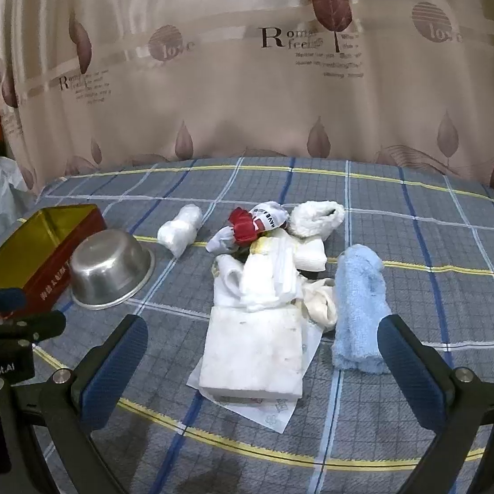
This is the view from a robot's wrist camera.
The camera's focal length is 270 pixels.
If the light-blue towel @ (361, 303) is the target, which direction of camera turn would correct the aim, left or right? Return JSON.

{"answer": "right"}

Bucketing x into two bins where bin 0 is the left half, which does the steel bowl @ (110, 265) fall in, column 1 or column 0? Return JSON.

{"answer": "column 0"}

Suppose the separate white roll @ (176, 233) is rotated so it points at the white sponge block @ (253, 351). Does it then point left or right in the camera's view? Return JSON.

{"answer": "right"}

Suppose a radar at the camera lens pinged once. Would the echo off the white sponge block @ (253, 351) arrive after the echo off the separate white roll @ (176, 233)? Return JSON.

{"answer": "no"}

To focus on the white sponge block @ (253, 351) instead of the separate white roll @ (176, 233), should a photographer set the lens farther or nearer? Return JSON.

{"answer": "nearer"}

